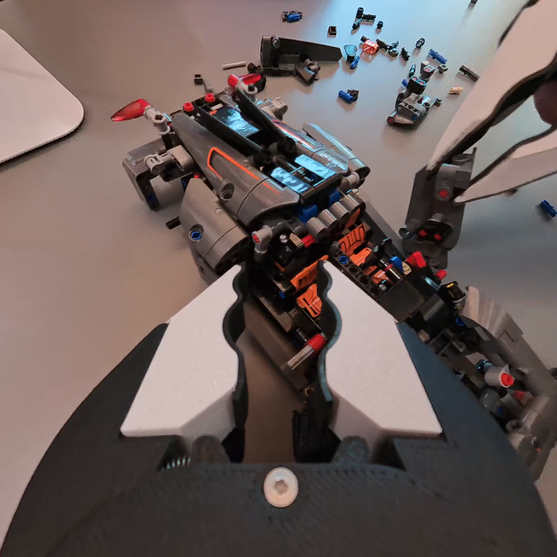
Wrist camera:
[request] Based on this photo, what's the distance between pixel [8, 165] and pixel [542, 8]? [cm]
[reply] About 30.5 cm
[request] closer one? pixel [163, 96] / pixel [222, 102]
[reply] Pixel [222, 102]
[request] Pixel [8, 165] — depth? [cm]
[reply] About 20.3 cm
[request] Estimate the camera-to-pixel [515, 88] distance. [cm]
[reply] About 11.4 cm
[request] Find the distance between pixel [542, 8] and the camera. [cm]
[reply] About 11.1 cm
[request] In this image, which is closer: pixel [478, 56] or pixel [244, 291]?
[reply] Pixel [244, 291]
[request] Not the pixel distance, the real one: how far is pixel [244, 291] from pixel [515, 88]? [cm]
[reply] About 13.6 cm
